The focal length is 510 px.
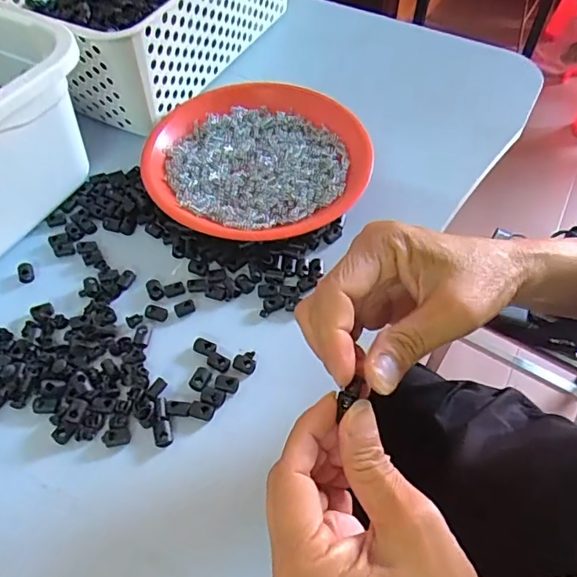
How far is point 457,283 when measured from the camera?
0.248 meters

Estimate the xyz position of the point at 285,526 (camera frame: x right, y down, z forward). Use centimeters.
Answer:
(-0.1, 9.6, 20.6)

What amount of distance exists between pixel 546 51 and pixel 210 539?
1.804m

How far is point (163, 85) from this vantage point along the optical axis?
1.512 ft

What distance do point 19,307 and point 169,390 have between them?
137 mm

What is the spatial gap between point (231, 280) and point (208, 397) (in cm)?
9.7

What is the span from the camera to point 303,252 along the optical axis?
16.01 inches

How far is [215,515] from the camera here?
293 mm

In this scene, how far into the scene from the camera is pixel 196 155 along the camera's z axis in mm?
453

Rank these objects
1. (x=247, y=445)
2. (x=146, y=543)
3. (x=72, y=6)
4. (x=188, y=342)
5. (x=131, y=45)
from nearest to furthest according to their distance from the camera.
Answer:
(x=146, y=543), (x=247, y=445), (x=188, y=342), (x=131, y=45), (x=72, y=6)

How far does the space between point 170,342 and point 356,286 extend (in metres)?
0.169

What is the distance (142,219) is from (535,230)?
1.317 metres

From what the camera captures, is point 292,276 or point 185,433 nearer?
point 185,433

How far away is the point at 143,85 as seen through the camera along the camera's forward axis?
17.17 inches

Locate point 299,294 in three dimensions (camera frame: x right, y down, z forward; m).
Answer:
(0.009, 0.004, 0.384)

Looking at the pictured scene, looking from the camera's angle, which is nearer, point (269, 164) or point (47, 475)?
point (47, 475)

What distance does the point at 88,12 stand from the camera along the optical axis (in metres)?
0.489

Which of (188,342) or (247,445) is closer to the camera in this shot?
(247,445)

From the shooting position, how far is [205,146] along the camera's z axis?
46.1 centimetres

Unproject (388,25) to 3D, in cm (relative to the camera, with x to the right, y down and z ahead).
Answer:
(11.8, -31.0, 60.0)

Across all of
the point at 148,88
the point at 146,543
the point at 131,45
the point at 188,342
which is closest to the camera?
the point at 146,543

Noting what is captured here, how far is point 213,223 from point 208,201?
30 millimetres

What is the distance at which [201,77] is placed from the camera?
0.509 meters
